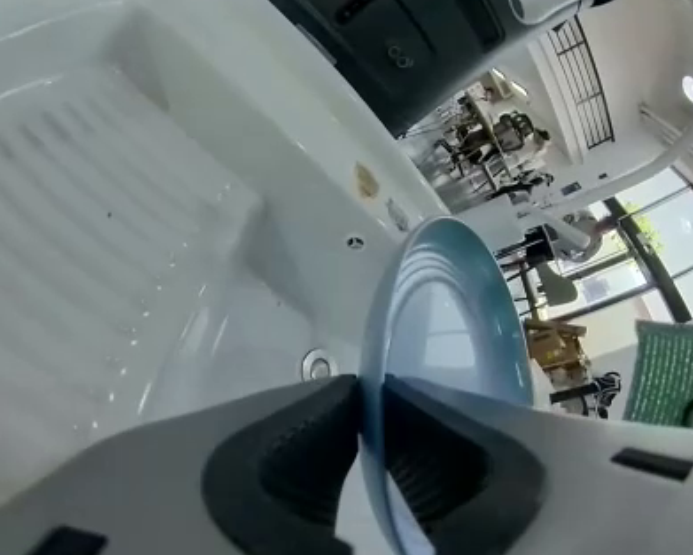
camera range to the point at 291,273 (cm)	31
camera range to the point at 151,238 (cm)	16
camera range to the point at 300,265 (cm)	30
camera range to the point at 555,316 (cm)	416
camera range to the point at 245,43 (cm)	17
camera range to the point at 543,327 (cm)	359
